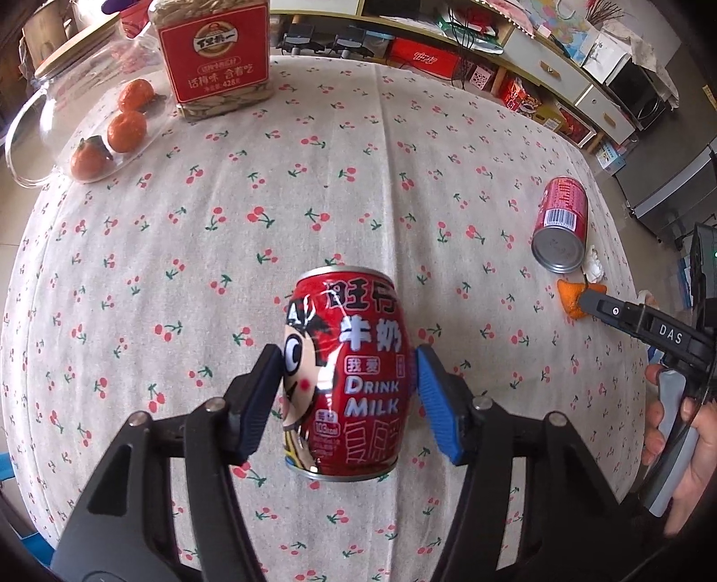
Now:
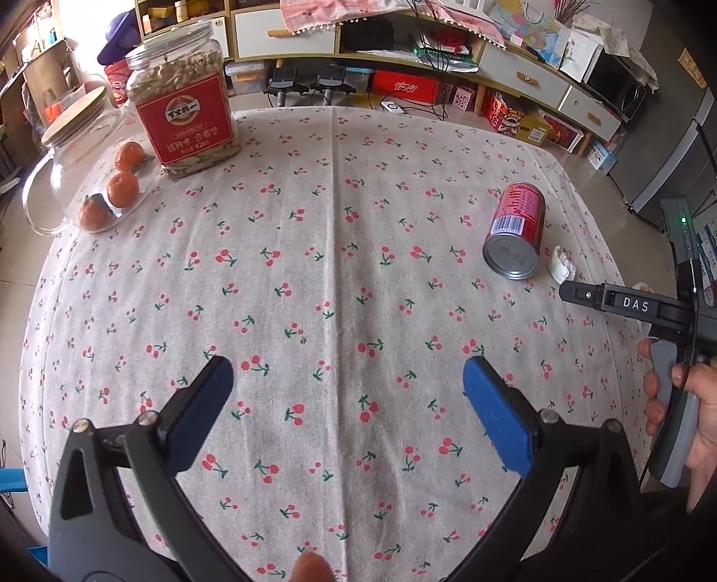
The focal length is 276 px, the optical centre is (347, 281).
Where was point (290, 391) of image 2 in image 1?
hidden
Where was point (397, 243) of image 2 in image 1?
[453, 220]
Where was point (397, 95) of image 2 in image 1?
[415, 64]
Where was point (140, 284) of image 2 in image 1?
[146, 245]
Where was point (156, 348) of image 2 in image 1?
[168, 328]
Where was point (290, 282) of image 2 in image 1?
[343, 252]
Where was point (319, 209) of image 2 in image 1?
[373, 171]
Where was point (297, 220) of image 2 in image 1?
[348, 180]
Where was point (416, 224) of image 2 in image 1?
[470, 202]
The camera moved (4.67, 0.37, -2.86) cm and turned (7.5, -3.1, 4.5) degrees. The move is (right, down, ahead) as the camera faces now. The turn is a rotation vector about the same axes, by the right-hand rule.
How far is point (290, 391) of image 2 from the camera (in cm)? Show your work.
Match in image 1: hidden, so can't triangulate
Depth by eye ≈ 16.0 cm
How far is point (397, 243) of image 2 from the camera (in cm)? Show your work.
Match in image 1: (453, 220)
Lens distortion: too large to triangulate
Depth by eye ≈ 22.2 cm
